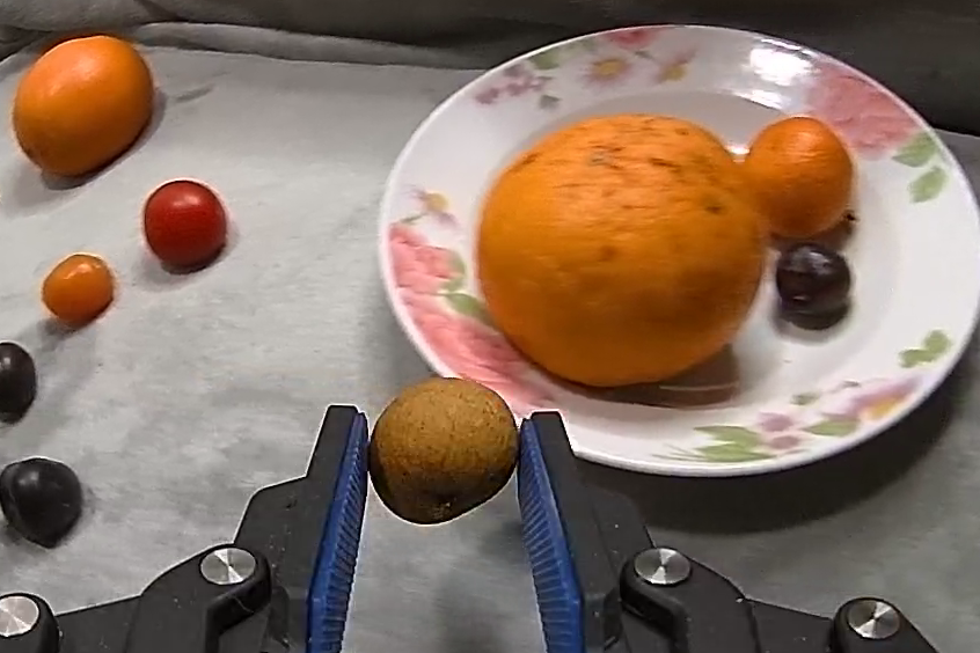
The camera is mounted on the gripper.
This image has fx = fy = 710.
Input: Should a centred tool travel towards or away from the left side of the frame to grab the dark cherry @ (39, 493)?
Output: towards
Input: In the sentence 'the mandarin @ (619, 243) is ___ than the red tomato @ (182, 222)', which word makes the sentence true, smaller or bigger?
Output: bigger
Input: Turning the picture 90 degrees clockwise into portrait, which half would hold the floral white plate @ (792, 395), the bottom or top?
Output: bottom
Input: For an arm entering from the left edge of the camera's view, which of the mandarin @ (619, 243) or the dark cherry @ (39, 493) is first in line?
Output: the dark cherry
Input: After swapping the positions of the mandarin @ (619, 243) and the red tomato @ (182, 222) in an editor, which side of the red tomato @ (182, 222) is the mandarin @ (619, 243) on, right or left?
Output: left
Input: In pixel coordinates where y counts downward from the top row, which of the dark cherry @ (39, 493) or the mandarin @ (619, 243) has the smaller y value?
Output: the mandarin
